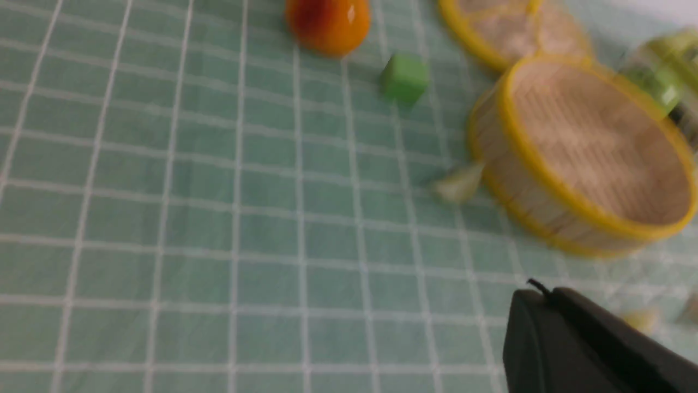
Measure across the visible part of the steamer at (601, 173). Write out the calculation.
True size ≈ 21.4 cm
Edges: (493, 86), (676, 233)
Apparent size = √((676 - 493)² + (233 - 86)²) = 235 px
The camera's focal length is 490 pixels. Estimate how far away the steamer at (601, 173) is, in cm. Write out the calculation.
Distance = focal length · true size / apparent size = 490 · 21.4 / 235 = 44.6 cm
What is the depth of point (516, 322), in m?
0.108
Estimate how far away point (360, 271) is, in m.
0.386
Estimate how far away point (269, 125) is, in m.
0.426
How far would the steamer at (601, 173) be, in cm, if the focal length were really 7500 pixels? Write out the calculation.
Distance = focal length · true size / apparent size = 7500 · 21.4 / 235 = 683.0 cm
